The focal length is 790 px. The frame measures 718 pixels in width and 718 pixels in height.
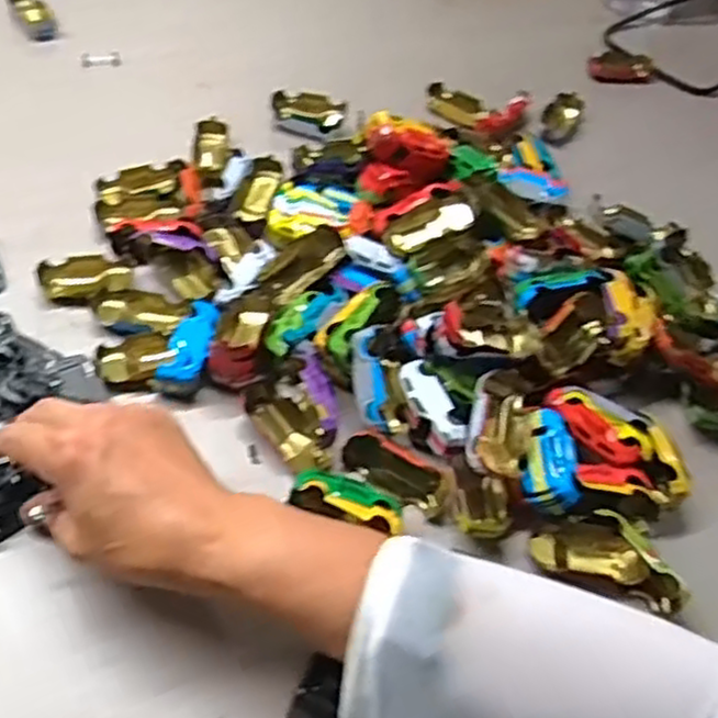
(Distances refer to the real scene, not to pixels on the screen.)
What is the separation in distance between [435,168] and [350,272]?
111mm

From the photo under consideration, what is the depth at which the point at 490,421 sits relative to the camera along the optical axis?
490 mm

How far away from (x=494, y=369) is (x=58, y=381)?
0.267 m

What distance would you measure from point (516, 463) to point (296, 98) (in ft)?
1.235

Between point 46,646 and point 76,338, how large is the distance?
19.8 cm

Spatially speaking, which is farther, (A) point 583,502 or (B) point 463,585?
(A) point 583,502

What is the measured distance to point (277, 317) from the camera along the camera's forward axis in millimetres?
512

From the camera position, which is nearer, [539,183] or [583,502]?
[583,502]

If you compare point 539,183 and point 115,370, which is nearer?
point 115,370

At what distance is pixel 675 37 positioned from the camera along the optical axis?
830mm

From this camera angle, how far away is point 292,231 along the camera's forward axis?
56.3 cm

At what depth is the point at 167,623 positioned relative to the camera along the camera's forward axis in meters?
0.404

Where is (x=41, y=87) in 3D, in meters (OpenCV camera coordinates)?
(-0.287, -0.246, 0.670)

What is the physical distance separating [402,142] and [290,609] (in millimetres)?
354

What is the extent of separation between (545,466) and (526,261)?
152 mm

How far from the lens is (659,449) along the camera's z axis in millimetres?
495

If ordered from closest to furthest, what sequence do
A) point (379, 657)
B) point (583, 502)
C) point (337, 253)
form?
1. point (379, 657)
2. point (583, 502)
3. point (337, 253)

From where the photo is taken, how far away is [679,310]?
22.39 inches

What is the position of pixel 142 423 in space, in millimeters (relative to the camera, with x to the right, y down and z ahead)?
(-108, 31, 380)

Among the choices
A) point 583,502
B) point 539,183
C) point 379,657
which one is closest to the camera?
point 379,657

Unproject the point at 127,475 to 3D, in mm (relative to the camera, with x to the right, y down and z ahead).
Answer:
(-109, 54, 359)

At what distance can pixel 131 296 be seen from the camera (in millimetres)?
514

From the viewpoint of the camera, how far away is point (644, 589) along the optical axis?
0.459 meters
